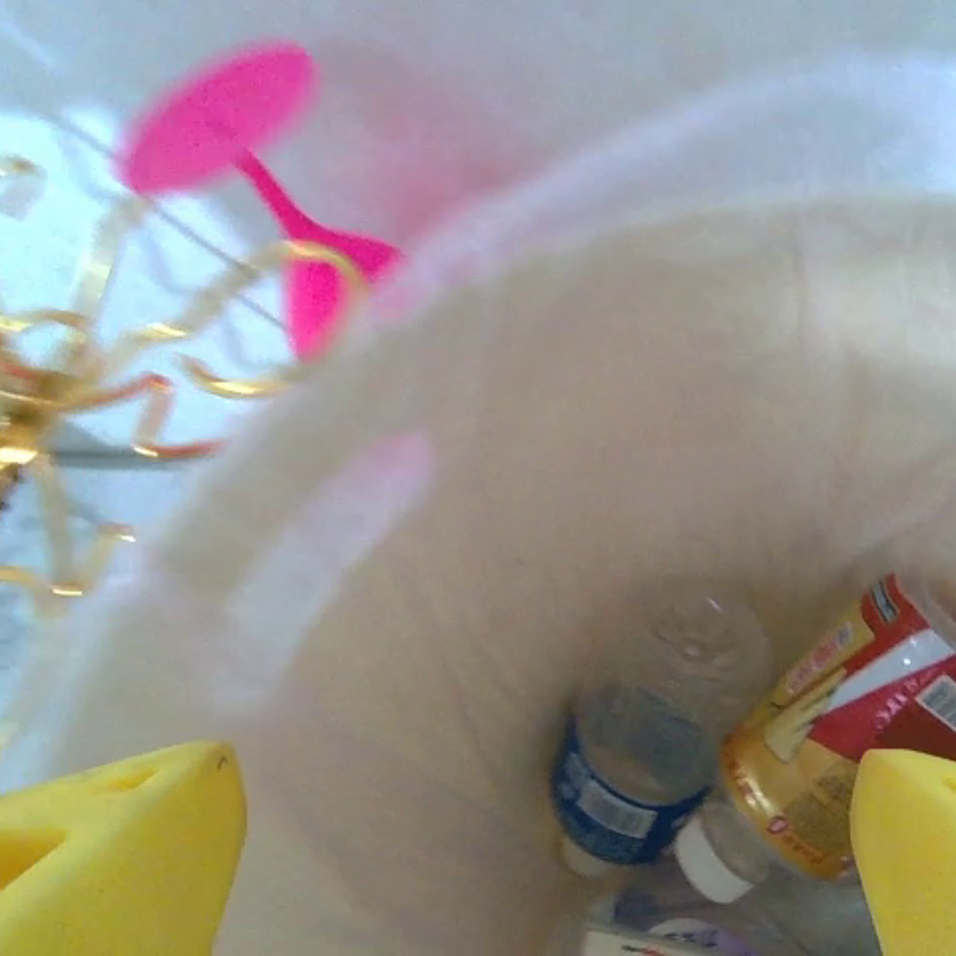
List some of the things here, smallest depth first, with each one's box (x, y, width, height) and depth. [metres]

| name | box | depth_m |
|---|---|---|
| pink plastic object | [120, 44, 280, 314] | 0.260 |
| white capped bottle | [601, 791, 279, 165] | 0.286 |
| clear plastic bottle | [550, 584, 221, 292] | 0.321 |

